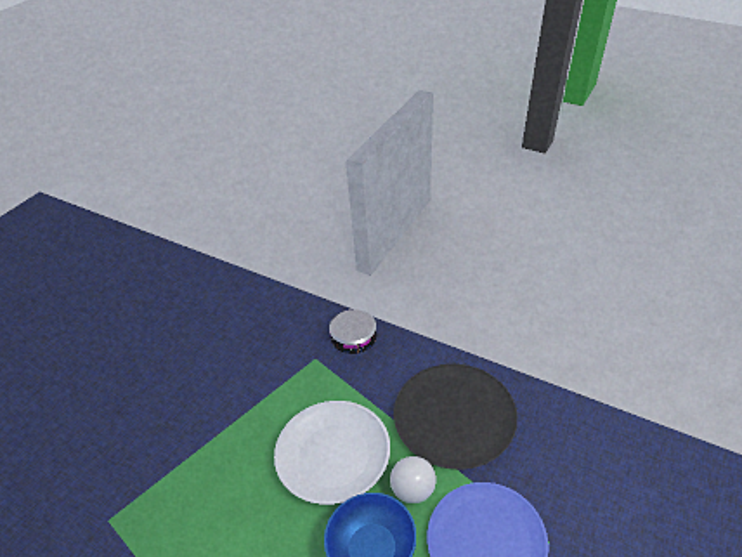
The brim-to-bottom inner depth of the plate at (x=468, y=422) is 1.1 cm.
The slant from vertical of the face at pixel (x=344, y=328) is 89 deg.
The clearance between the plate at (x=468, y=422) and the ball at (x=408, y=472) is 1.4 cm.
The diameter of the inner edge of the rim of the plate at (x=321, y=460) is 16.8 cm.
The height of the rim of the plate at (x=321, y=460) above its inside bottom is 2.0 cm.
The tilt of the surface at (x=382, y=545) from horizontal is 0 deg.
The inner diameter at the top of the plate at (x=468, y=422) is 19.7 cm.
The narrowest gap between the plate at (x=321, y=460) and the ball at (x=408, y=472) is 1.5 cm.
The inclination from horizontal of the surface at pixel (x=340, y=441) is 0 deg.
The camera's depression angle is 43 deg.
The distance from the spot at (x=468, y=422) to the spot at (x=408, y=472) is 16.7 cm.
